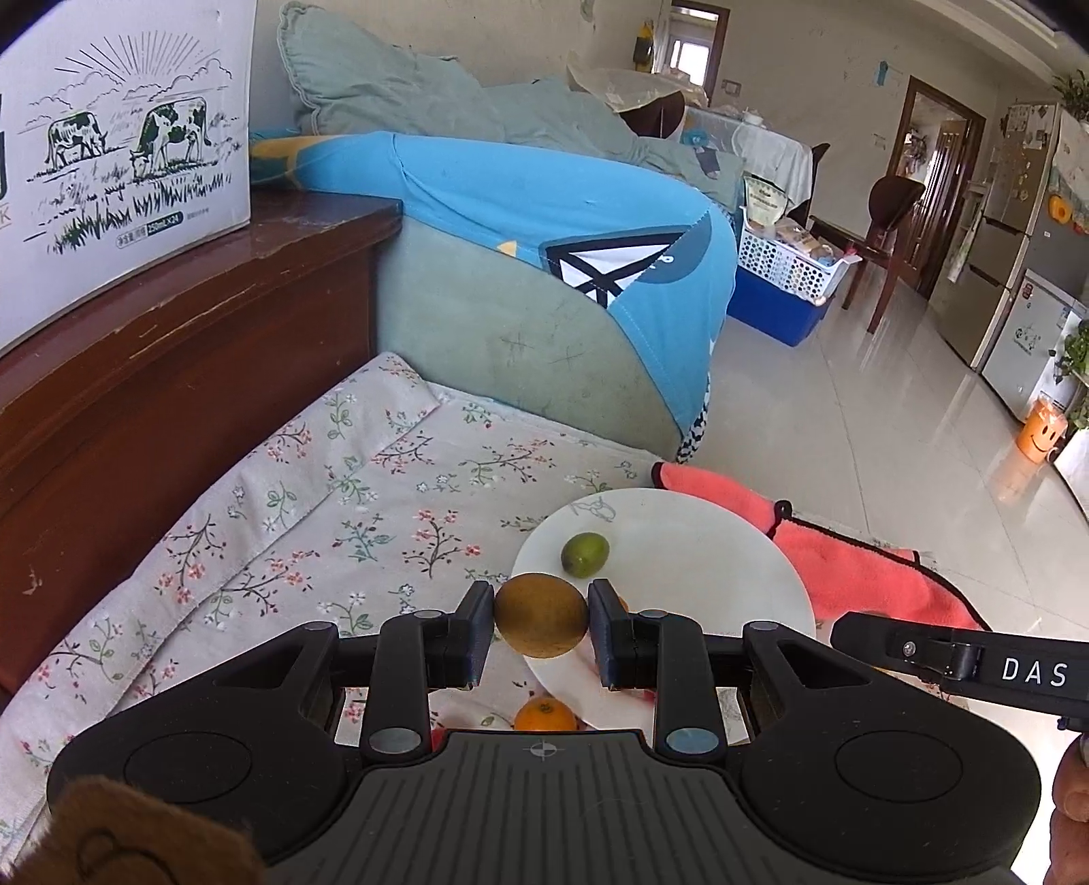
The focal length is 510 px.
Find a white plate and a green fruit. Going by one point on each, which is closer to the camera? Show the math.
White plate: pixel (682, 554), depth ≈ 35.8 cm
Green fruit: pixel (584, 554), depth ≈ 32.0 cm
Compare the depths: 32.0 < 35.8
Answer: green fruit
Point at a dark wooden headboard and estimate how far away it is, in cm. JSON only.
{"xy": [134, 401], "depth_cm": 21.7}
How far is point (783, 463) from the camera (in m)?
1.085
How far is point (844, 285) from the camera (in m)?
2.341
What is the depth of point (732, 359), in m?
1.471
